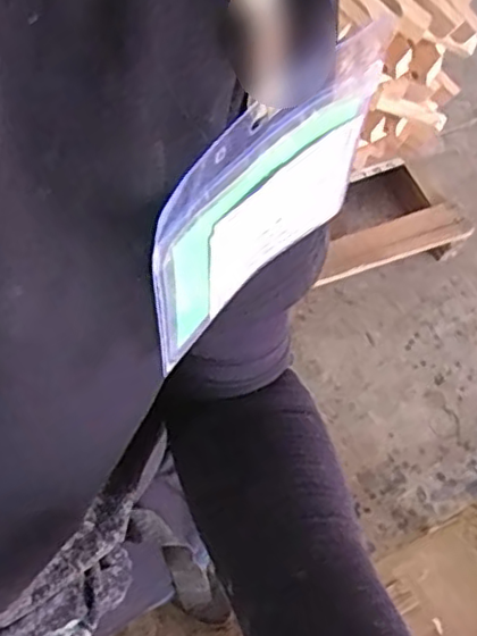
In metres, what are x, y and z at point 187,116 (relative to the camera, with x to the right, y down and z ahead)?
(-0.013, -0.052, 0.189)

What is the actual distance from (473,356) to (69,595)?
1336 mm

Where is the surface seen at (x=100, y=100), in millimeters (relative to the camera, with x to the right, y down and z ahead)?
(-35, -55, 184)

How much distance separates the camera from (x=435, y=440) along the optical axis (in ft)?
4.85

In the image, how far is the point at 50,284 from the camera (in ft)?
0.67

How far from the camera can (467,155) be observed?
6.063 feet

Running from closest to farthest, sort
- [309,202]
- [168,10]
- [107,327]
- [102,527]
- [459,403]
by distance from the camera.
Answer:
[168,10] → [107,327] → [309,202] → [102,527] → [459,403]

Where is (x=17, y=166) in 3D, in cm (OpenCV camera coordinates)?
(-5.8, -4.0, 18.7)

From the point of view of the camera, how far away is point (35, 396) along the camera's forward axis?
22.0 centimetres

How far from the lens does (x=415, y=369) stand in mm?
1556

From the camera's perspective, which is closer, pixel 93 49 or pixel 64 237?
pixel 93 49

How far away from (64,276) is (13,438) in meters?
0.06

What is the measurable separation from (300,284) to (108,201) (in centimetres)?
11.3

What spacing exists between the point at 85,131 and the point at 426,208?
1549mm

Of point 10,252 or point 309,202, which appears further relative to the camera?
point 309,202

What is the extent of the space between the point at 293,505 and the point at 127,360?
114 millimetres

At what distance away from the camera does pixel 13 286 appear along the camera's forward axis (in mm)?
200

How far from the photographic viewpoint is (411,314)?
5.293 feet

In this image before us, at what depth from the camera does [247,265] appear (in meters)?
0.25

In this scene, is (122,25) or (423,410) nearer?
(122,25)

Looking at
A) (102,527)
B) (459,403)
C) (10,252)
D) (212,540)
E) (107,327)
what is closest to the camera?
(10,252)

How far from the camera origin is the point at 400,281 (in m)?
1.65

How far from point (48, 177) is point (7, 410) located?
0.248 ft
